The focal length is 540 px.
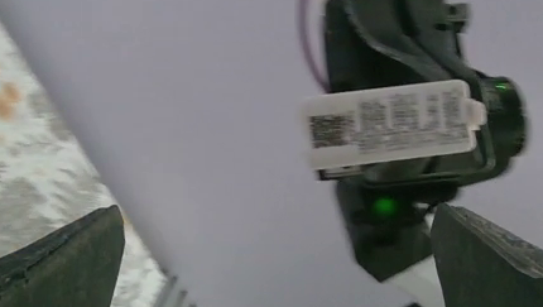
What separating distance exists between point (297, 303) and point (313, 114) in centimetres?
78.3

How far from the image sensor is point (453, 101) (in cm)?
17.2

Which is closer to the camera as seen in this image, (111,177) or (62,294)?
(62,294)

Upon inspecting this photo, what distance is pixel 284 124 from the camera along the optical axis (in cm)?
81.7

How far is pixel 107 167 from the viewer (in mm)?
852

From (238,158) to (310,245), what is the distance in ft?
0.60

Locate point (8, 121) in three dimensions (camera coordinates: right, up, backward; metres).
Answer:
(-0.334, 0.040, -0.695)

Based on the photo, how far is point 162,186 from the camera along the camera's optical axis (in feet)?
2.83

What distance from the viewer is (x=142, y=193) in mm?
871

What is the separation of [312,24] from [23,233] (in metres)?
0.46

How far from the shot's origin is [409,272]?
409 mm

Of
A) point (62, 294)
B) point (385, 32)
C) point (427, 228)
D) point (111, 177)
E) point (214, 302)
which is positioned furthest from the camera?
point (214, 302)

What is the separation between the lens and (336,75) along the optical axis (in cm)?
27.3

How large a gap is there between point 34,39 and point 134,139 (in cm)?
20.4

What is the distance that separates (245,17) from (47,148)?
0.33 meters

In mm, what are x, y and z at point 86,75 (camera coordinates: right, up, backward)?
(-276, 117, -819)

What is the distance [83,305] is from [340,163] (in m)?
0.09

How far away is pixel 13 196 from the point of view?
0.64m

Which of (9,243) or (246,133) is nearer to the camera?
(9,243)

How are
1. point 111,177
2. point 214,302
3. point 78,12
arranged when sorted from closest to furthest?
1. point 78,12
2. point 111,177
3. point 214,302

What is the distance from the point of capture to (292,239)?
0.88 meters

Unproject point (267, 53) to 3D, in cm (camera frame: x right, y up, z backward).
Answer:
(-0.6, 14.4, -78.7)

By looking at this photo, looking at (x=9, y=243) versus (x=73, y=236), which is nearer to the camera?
(x=73, y=236)
